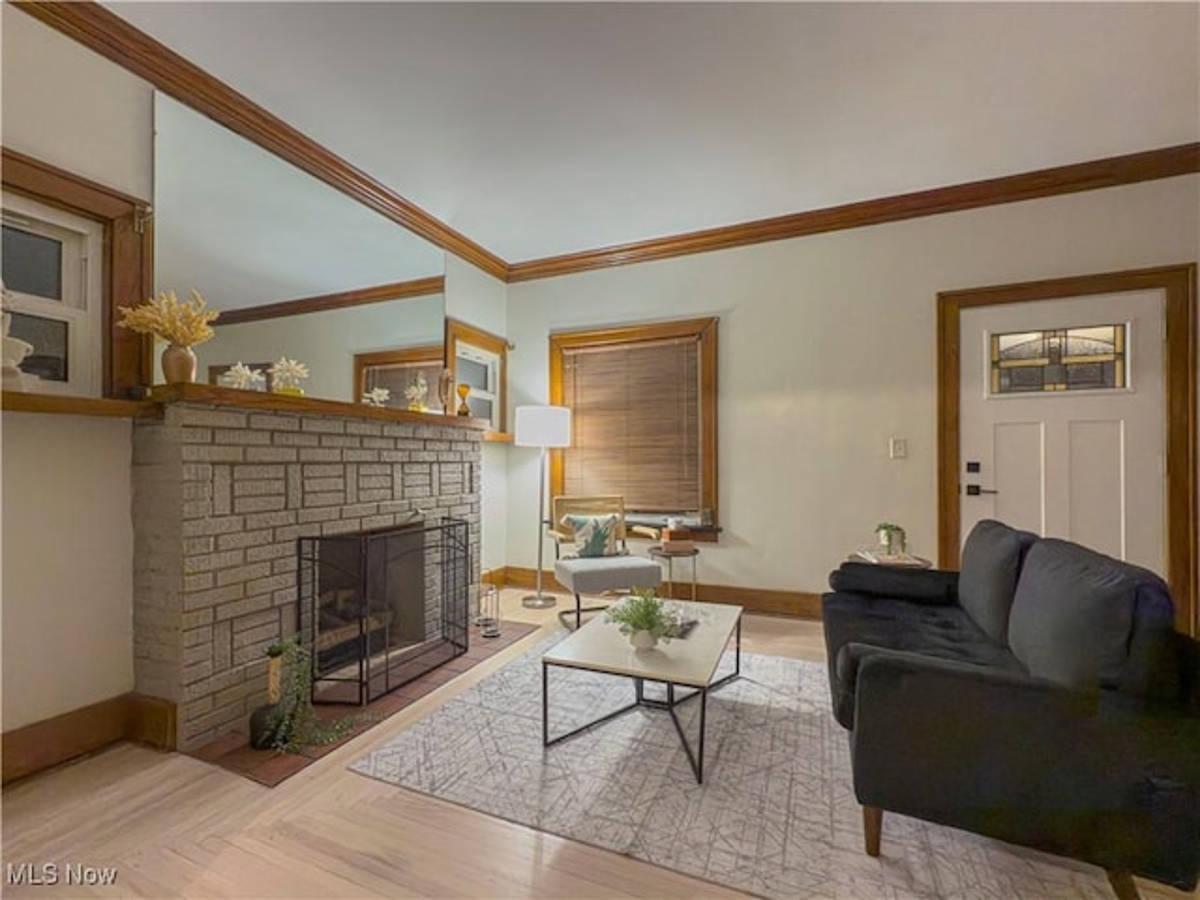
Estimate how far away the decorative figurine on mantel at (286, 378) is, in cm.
255.1
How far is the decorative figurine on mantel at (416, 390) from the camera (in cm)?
350.6
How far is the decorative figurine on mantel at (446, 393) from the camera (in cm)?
373.0
